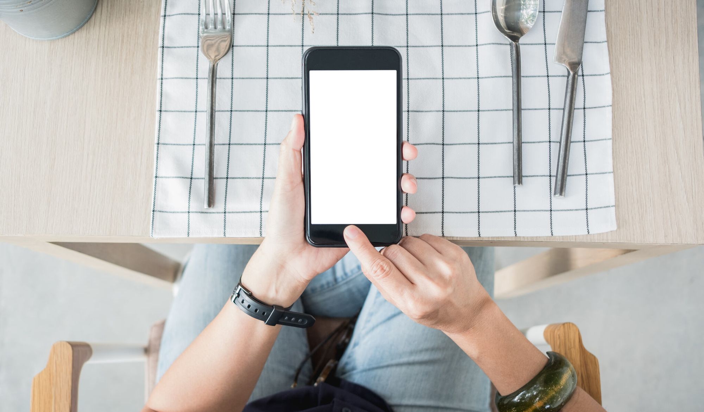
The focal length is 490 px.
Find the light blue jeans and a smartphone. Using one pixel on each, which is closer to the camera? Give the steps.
Light blue jeans: at (371, 346), depth ≈ 47.9 cm
Smartphone: at (352, 144), depth ≈ 36.9 cm
Depths: 36.9 < 47.9
Closer to the camera: smartphone
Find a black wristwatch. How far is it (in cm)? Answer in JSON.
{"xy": [268, 310], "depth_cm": 40.0}
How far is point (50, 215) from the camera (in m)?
0.40
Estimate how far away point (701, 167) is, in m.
0.40
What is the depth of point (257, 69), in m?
0.41
